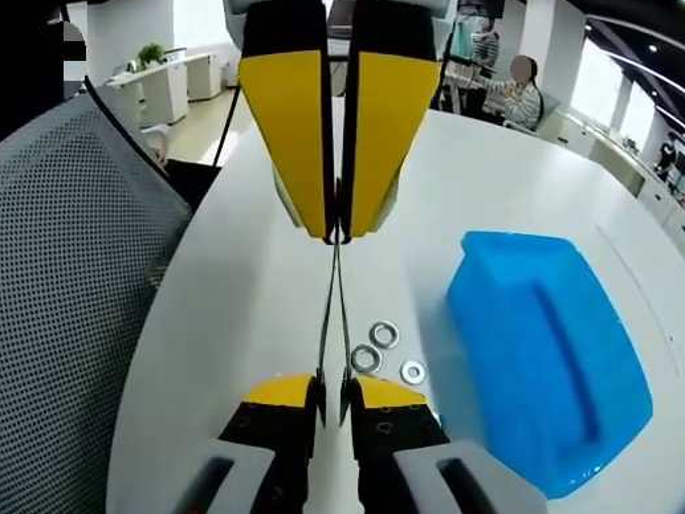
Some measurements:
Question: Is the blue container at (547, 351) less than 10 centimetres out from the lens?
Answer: no

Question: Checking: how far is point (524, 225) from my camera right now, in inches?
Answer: approximately 11.2 inches

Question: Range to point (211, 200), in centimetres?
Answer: approximately 25.9 centimetres

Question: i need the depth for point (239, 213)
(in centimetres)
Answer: approximately 24.6 centimetres

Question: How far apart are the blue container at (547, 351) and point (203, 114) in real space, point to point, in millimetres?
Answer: approximately 3556 millimetres

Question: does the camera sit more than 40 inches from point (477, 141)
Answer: no

